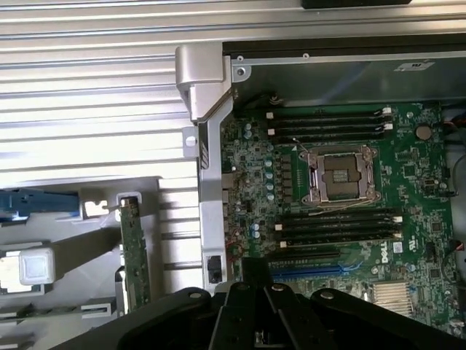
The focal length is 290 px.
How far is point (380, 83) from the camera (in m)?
0.30
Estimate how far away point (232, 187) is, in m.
0.36
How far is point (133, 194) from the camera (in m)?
0.34
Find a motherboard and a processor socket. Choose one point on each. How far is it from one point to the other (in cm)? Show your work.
Motherboard: at (337, 193), depth ≈ 35.8 cm
Processor socket: at (340, 169), depth ≈ 36.0 cm
Difference across the image ≈ 3.0 cm
Depth difference = 36.0 - 35.8 = 0.2 cm
Straight-line distance = √(difference across the image² + depth difference²) = √(3.0² + 0.2²) = 3.0 cm
